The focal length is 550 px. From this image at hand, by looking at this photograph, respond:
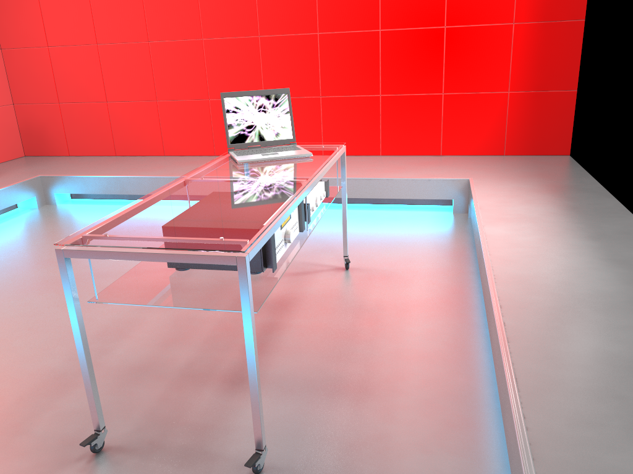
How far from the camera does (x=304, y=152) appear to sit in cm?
249

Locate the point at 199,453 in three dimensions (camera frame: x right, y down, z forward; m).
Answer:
(-0.36, 0.67, 1.68)

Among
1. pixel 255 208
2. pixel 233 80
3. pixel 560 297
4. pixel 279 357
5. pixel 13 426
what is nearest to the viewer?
pixel 255 208

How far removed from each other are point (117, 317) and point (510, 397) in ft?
5.99

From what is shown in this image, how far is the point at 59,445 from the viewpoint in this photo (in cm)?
175

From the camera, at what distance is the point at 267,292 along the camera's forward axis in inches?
64.2

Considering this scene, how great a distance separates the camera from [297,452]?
1.67 metres

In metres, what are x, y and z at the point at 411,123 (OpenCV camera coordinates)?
(0.78, -0.94, 4.51)

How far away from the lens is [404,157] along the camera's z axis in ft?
15.0

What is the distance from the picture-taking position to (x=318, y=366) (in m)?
2.11

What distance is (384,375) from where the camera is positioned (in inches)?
80.1

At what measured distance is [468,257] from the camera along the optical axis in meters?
3.08

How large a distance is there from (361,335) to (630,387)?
1.06 metres

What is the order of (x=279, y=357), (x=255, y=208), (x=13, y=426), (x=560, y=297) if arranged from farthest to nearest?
(x=279, y=357) > (x=560, y=297) > (x=13, y=426) > (x=255, y=208)

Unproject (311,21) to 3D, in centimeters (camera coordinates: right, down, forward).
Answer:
(-4, -173, 441)

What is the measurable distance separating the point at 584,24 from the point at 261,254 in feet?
11.5

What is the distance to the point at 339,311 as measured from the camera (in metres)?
2.54

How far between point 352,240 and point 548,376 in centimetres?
196

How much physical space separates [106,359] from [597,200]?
2738 millimetres

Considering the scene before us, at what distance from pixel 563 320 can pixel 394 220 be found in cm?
198

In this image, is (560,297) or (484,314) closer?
(560,297)

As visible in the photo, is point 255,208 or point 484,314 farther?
point 484,314

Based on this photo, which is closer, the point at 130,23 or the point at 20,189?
the point at 20,189
